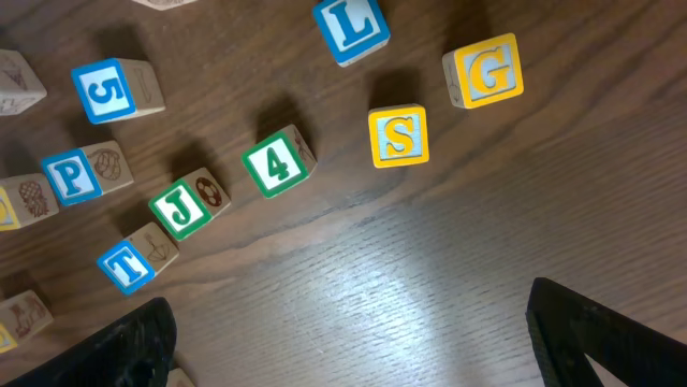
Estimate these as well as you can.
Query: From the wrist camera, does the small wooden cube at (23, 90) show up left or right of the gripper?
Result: Left.
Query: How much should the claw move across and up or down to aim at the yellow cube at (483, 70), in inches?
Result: Right 2.8 inches / up 2.1 inches.
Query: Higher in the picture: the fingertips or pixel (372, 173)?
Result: Pixel (372, 173).
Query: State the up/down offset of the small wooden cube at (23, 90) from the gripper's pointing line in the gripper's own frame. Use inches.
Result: Up 1.6 inches.
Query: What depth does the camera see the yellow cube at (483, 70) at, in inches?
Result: 6.8 inches.
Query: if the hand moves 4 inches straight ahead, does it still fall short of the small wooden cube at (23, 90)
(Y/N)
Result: Y.
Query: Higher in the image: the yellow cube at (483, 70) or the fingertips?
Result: The yellow cube at (483, 70).
